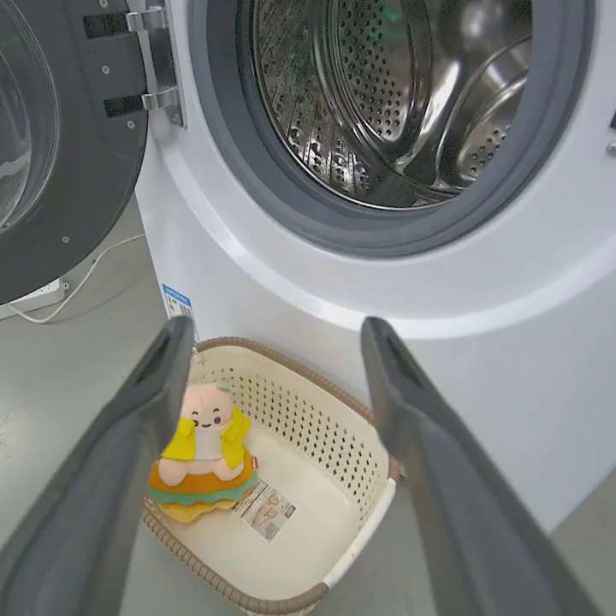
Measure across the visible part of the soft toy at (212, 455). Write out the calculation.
Physical span ≈ 15.1 cm
Opposite edges: (184, 521), (234, 406)
Apparent span = √((234 − 184)² + (521 − 406)²) = 125 px
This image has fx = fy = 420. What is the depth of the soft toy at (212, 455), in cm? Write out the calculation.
Depth = focal length × physical span / apparent span = 420 × 15.1 / 125 = 50.7 cm
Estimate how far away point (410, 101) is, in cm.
66.0
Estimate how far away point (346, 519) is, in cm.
51.6
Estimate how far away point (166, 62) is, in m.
0.441
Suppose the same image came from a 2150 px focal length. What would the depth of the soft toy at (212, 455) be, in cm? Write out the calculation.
Depth = focal length × physical span / apparent span = 2150 × 15.1 / 125 = 259.7 cm
